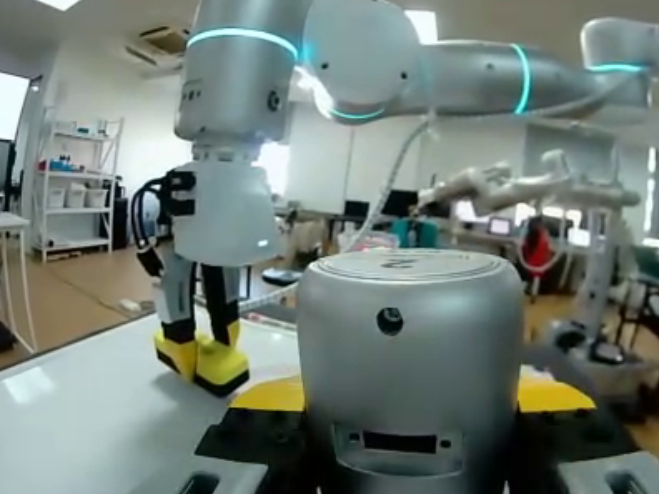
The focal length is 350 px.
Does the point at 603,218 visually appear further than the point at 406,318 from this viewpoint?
Yes

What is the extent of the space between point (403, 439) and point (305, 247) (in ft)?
12.087

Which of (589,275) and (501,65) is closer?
(501,65)

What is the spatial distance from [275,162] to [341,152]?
1.007m

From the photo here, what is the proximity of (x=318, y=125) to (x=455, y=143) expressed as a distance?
202.4 centimetres

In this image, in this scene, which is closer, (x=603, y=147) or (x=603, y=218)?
(x=603, y=218)

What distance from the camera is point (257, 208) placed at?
0.273 m

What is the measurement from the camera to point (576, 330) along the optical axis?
176.4 cm

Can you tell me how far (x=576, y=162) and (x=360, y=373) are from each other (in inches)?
209.37

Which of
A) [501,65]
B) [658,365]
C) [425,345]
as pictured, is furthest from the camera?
[658,365]

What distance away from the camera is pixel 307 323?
0.252 ft

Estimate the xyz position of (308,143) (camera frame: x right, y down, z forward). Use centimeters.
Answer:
(-34.3, -148.8, 502.2)

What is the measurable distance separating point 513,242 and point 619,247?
272.1 centimetres

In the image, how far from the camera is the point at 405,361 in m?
0.064

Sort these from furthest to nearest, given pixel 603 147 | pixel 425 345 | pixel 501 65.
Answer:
pixel 603 147 → pixel 501 65 → pixel 425 345

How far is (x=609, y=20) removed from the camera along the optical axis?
0.295 m

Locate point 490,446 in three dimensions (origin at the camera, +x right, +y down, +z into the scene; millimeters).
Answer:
(34, 47, 66)

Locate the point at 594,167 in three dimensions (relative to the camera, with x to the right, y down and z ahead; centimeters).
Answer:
(362.7, -111.0, 378.9)

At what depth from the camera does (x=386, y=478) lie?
6.6 centimetres

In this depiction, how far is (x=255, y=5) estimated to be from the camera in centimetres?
22.0

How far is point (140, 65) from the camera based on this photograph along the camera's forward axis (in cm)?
410.1

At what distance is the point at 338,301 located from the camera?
0.228ft

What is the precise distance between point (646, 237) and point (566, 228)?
4.000ft
